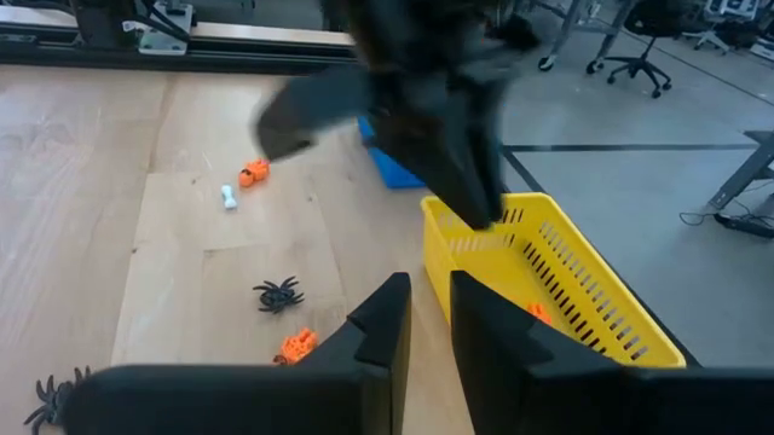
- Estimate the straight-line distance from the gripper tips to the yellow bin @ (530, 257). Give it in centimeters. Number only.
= 24.0
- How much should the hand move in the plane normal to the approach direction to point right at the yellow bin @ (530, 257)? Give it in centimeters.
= 10.6 to the right, then 8.9 down
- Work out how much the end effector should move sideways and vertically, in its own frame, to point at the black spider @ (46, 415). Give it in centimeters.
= 18.4 to the left, then 10.7 down
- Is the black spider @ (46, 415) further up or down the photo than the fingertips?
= down
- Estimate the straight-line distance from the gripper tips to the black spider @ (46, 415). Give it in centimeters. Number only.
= 21.9
